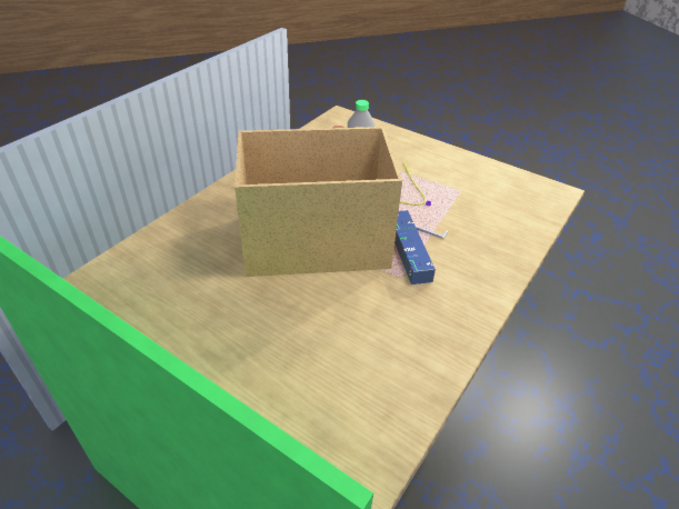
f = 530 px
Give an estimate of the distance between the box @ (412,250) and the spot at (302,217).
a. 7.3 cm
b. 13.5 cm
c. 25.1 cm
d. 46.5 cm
c.
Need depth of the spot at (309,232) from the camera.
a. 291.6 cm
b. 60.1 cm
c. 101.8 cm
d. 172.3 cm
c.
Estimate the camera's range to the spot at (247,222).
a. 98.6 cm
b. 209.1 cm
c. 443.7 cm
a.
